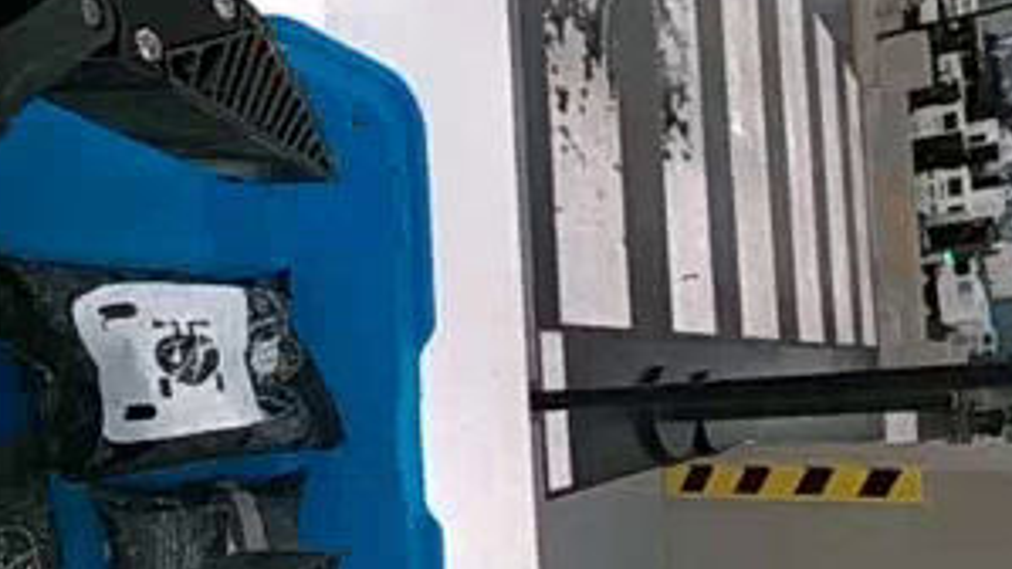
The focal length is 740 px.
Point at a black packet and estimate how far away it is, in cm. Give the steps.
Pixel: (170, 360)
Opposite edges: (153, 276), (177, 460)
Size in pixels = √((177 - 153)² + (460 - 276)²) = 186 px
Physical size ≈ 6.7 cm
Depth = focal length × physical size / size in pixels = 740 × 6.7 / 186 = 26.7 cm
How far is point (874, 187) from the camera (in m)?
6.30
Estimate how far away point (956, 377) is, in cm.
129.6
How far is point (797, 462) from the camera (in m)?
2.27
